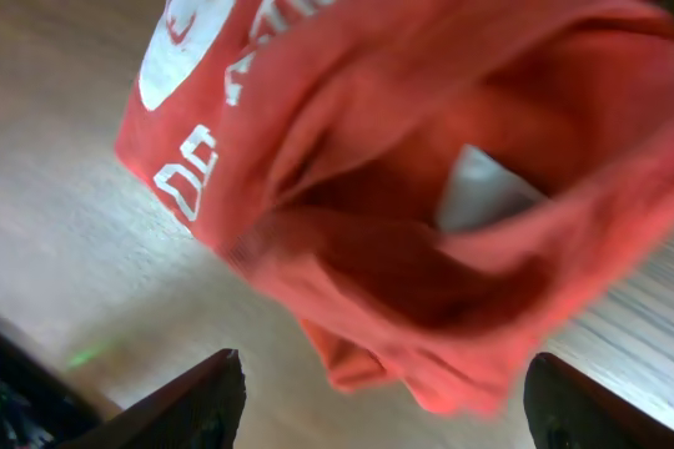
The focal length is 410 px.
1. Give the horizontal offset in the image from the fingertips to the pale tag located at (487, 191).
3.7cm to the right
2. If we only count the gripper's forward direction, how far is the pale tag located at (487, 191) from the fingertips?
6.7cm
